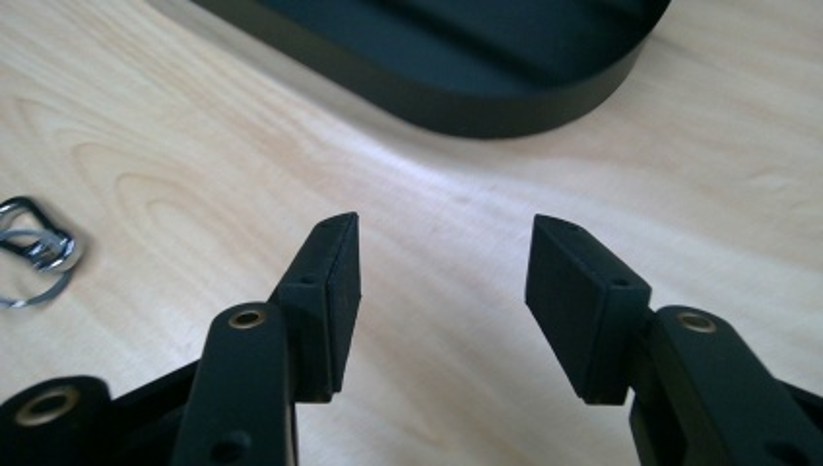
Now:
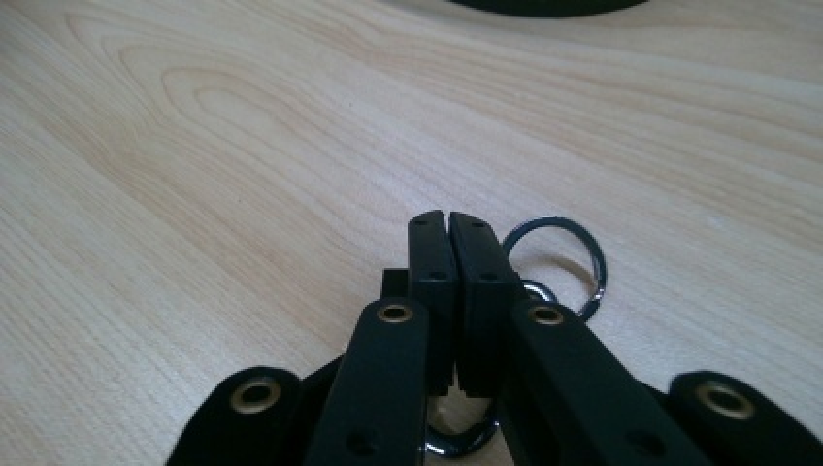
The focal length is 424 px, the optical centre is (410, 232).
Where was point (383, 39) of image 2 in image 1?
[321, 155]
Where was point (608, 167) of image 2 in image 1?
[502, 310]
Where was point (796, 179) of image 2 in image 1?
hidden
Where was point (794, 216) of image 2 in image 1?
hidden
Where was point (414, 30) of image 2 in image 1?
[350, 145]
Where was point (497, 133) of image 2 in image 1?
[414, 268]
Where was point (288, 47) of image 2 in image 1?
[233, 157]
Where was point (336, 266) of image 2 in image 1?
hidden
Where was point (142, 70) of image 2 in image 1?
[96, 174]
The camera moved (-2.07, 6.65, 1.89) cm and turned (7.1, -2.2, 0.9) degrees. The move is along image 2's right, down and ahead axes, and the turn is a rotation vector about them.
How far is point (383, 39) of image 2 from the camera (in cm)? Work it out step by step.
Same point in image 1: (321, 155)
Lens distortion: small
With the camera's turn undone = (321, 155) rotated by (-7.1, 2.2, -0.9) degrees = (338, 210)
Disparity in y = 210 - 39 = 171 px
Pixels from centre = 210 - 232 = -22 px
Depth = (focal length * move down - pixels from centre * move ahead) / disparity = (424 * 6.65 - (-22) * 1.89) / 171 = (2819.6 - (-41.58)) / 171 = 2861.18 / 171 = 16.7 cm
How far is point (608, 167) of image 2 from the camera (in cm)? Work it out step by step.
Same point in image 1: (502, 310)
Lens distortion: small
With the camera's turn undone = (502, 310) rotated by (-7.1, 2.2, -0.9) degrees = (524, 365)
Disparity in y = 365 - 167 = 198 px
Pixels from centre = 365 - 232 = 133 px
Depth = (focal length * move down - pixels from centre * move ahead) / disparity = (424 * 6.65 - 133 * 1.89) / 198 = (2819.6 - 251.37) / 198 = 2568.23 / 198 = 13.0 cm
